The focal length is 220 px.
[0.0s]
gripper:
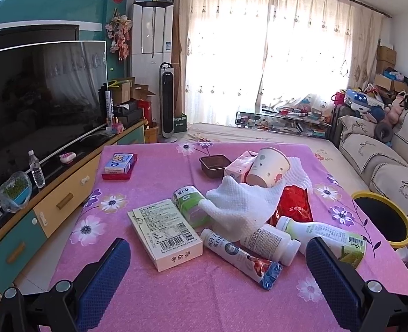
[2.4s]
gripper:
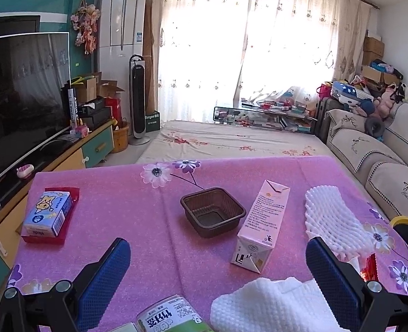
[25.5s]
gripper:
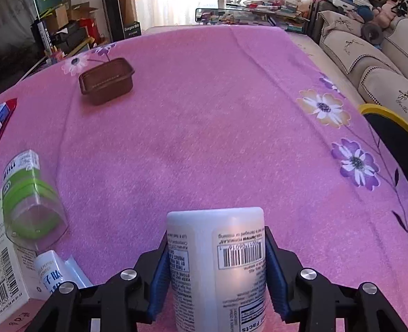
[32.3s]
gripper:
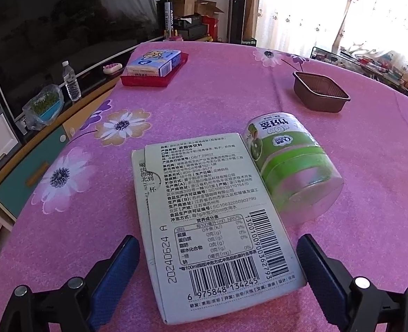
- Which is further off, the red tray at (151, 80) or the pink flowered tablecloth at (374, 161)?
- the red tray
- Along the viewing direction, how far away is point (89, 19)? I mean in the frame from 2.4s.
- 155.9 centimeters
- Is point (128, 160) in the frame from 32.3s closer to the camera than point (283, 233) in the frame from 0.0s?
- yes
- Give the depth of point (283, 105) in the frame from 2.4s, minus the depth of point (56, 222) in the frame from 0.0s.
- 141.1 centimeters
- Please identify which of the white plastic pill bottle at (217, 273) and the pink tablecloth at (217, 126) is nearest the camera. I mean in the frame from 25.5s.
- the white plastic pill bottle
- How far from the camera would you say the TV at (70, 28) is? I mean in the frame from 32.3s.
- 94.4 centimeters
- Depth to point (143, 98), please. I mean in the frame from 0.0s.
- 231.9 centimeters
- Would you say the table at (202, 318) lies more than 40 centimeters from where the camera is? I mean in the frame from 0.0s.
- no
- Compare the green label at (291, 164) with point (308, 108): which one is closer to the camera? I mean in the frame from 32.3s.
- the green label at (291, 164)
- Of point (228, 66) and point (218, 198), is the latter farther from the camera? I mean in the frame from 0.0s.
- no
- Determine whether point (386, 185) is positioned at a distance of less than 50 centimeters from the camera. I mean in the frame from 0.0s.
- no
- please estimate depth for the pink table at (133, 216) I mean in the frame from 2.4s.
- 28.1 centimeters
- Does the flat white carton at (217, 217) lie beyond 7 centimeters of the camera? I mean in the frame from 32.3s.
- yes
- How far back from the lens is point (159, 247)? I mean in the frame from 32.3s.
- 10.1 centimeters
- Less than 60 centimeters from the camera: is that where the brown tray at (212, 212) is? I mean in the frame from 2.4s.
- yes
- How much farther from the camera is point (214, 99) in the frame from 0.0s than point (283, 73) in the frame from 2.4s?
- 44.9 centimeters
